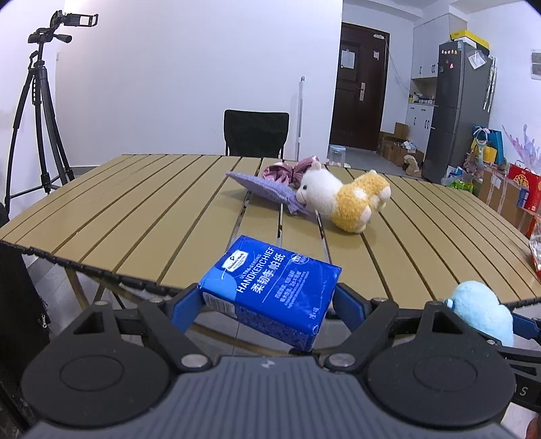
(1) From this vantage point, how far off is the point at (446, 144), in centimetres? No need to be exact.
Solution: around 217 centimetres
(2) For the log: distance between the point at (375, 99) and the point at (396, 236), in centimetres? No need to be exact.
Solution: around 408 centimetres
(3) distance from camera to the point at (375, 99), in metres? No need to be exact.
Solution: around 3.50 metres
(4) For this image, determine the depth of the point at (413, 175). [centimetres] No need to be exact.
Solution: around 281 centimetres
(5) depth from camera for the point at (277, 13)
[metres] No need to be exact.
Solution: around 1.32 metres
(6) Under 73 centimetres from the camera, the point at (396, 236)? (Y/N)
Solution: Y
